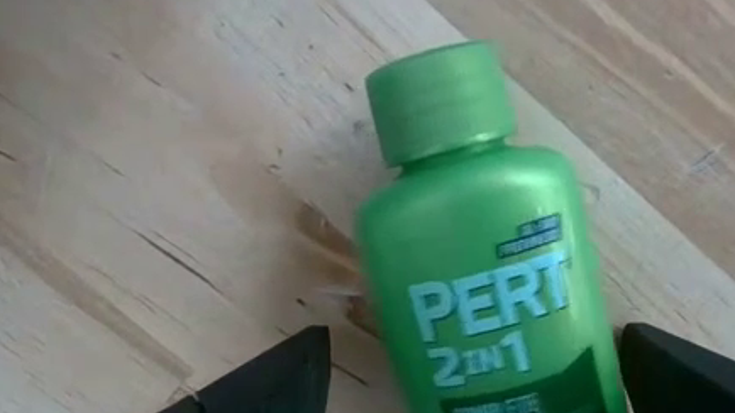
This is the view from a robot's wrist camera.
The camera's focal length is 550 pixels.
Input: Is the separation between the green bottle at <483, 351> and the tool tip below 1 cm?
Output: no
